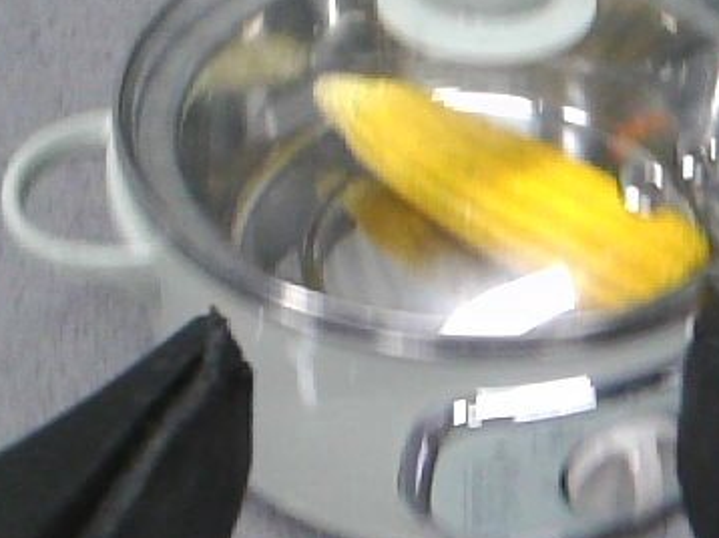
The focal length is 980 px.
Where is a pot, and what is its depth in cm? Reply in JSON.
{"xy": [468, 398], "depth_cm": 25.9}
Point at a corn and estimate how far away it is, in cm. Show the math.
Pixel: (535, 207)
Opposite edges: (473, 245), (529, 139)
Span in pixels = sqrt((529 - 473)^2 + (245 - 139)^2) = 120 px
True span ≈ 4.5 cm
Distance = focal length * true span / span in pixels = 980 * 4.5 / 120 = 36.8 cm
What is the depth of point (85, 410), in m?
0.089
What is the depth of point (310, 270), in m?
0.385
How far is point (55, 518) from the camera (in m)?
0.072
